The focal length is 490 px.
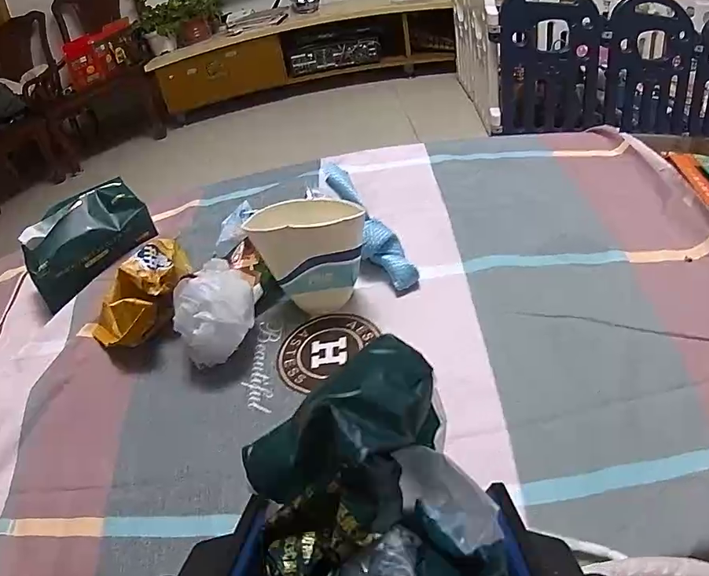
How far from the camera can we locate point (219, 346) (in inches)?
13.82

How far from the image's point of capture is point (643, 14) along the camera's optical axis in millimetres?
1221

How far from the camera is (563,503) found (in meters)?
0.248

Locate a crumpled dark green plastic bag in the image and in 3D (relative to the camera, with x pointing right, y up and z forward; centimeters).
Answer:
(368,493), at (0.2, -3.9, 8.5)

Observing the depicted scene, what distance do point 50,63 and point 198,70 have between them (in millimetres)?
1077

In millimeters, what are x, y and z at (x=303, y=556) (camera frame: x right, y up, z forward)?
(-11, -52, 84)

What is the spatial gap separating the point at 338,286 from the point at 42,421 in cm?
30.3

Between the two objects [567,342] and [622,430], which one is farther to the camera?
[567,342]

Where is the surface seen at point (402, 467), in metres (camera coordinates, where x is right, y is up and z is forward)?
(0.009, -0.034, 0.087)

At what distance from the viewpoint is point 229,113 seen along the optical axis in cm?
234.0

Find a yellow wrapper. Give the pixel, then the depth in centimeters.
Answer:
(140, 297), 39.7 centimeters

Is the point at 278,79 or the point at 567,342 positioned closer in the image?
the point at 567,342

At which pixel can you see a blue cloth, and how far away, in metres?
(391, 250), 0.416 metres

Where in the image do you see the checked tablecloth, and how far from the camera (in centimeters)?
(588,336), 33.8 centimeters

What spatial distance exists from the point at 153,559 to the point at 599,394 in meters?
0.325

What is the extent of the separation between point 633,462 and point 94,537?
376mm

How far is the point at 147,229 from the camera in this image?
0.536 m

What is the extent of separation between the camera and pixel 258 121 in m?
2.155

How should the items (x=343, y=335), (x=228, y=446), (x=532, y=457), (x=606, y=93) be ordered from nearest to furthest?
(x=532, y=457) < (x=228, y=446) < (x=343, y=335) < (x=606, y=93)

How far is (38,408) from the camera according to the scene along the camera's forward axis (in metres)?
0.376

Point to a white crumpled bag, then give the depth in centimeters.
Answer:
(214, 313), 34.6 centimeters

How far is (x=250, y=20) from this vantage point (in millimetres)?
2178

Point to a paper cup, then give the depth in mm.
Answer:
(313,250), 369 mm
